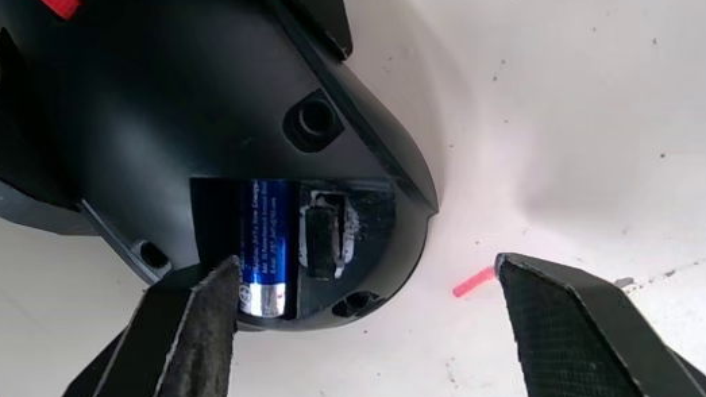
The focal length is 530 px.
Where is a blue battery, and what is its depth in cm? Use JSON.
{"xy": [266, 199], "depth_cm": 10.8}
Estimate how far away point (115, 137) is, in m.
0.10
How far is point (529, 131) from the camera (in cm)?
11.6
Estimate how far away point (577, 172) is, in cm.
11.7
